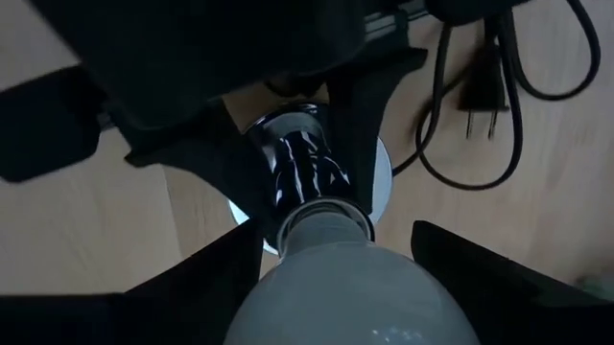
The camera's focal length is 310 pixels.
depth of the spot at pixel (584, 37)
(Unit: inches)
7.4 in

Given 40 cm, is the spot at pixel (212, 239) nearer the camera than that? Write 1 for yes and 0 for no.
1

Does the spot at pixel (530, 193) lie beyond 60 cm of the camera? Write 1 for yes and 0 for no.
0

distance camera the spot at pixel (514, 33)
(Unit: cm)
18.1 cm

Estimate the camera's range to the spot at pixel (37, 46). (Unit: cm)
15.6 cm

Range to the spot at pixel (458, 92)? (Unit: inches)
7.5 in

